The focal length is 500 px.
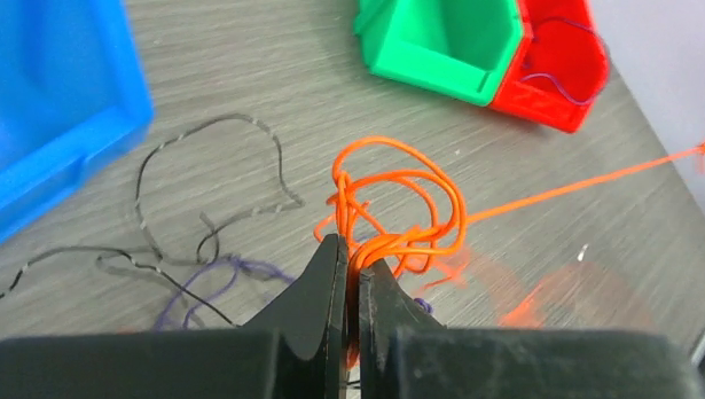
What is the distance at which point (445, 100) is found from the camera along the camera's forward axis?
449mm

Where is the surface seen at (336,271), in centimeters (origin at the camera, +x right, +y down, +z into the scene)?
(-0.4, 1.7, 11.8)

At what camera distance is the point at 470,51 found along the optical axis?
44.7 cm

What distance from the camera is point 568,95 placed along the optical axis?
457mm

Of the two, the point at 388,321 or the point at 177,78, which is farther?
the point at 177,78

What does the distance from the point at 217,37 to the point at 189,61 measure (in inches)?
1.24

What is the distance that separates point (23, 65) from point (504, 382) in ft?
0.999

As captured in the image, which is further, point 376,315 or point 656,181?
point 656,181

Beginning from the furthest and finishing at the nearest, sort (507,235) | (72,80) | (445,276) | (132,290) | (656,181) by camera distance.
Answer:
(656,181) → (507,235) → (445,276) → (132,290) → (72,80)

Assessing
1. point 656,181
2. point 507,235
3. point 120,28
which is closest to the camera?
point 120,28

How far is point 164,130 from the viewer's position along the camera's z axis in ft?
1.001

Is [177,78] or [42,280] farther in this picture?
[177,78]

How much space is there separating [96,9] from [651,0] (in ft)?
2.289

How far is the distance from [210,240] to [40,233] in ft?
0.280

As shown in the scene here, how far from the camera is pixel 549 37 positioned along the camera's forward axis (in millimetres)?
520

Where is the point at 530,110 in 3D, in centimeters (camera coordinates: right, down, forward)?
(16.5, -8.2, 45.4)

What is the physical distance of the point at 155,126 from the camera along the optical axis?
303 millimetres

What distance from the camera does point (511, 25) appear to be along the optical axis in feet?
1.332

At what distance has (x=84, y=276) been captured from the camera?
255 mm

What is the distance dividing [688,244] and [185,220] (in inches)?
23.02

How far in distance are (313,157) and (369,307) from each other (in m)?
0.267

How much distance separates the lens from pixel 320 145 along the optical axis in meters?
0.360

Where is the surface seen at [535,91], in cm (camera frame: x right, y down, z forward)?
(16.6, -9.8, 44.3)
